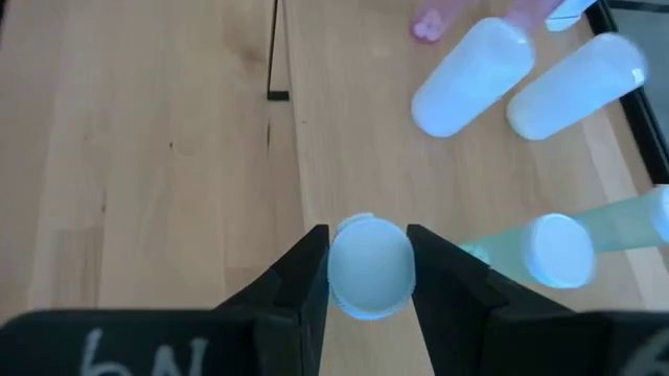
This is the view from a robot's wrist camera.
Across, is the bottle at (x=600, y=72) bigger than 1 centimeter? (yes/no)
Yes
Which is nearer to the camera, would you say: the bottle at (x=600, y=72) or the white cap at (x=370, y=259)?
The nearer one is the white cap.
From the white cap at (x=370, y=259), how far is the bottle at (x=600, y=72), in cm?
15.6 centimeters
